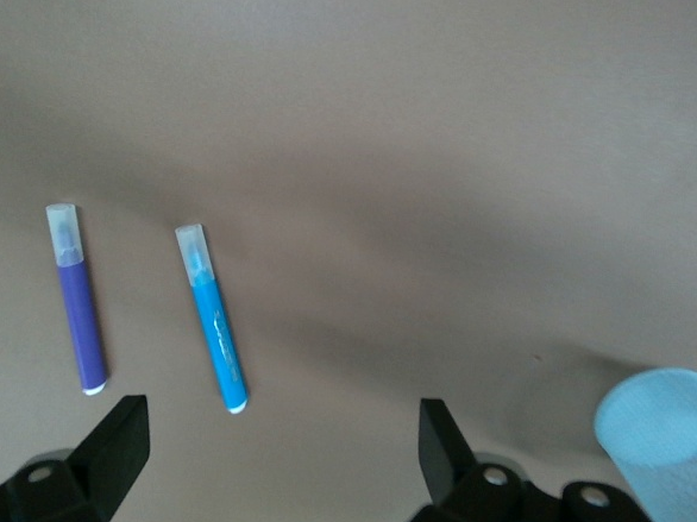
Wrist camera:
Need the vertical delta between the gripper's pointing axis and the pale blue cup in end-effector coordinates. In millimeters, please. Reply in plain English.
Roughly 77 millimetres down.

the move, not forward, that aims the claw at the blue marker at (193, 246) in millimeters? Reply in plain English.
Go 63 millimetres to the left and 44 millimetres up.

Side offset from my fingertips to the pale blue cup in millimeters? Reply in plain English.
231 millimetres to the right, roughly.

